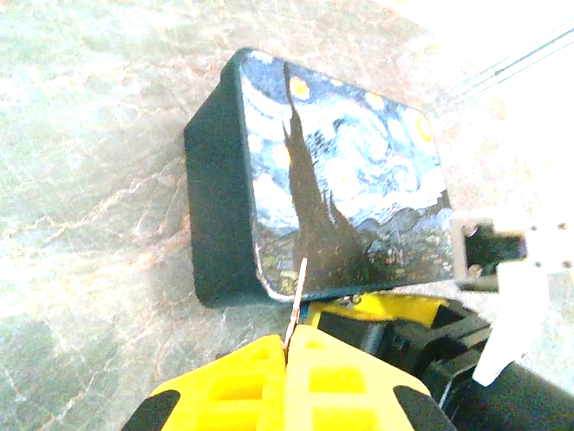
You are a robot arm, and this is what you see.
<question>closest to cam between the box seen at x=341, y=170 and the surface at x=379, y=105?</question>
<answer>the box seen at x=341, y=170</answer>
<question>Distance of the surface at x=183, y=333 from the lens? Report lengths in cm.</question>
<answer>19.4 centimeters</answer>
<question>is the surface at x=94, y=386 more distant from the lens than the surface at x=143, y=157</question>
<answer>nope</answer>
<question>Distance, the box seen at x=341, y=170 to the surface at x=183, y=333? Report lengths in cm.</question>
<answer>12.5 centimeters</answer>
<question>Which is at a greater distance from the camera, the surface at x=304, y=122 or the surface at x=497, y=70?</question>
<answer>the surface at x=497, y=70</answer>
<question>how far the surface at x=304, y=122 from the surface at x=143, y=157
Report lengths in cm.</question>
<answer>9.8 centimeters</answer>
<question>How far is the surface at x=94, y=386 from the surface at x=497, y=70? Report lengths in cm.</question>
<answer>81.0 centimeters</answer>
